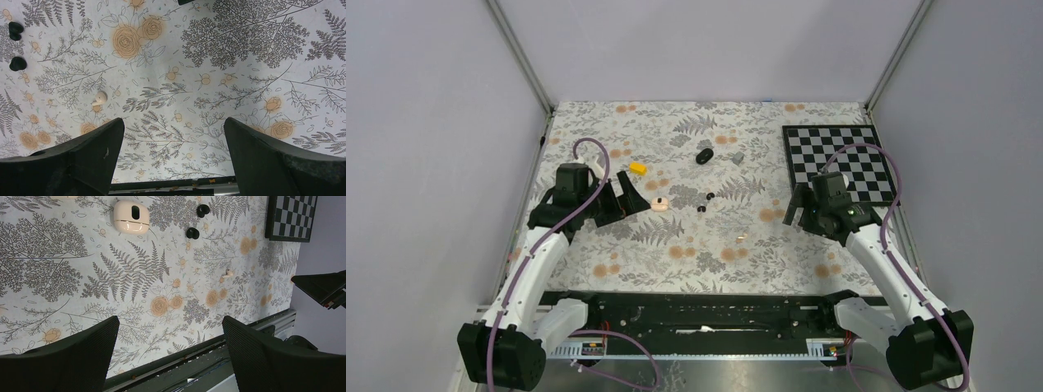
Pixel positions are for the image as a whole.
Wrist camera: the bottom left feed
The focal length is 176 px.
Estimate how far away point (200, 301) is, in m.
0.402
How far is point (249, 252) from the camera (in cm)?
47.9
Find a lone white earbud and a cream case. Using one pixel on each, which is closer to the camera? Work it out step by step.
Lone white earbud: at (228, 272), depth ~ 42.7 cm
Cream case: at (130, 216), depth ~ 24.7 cm
Compare the depths: 24.7 < 42.7
Closer: cream case
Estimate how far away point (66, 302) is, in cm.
24.2
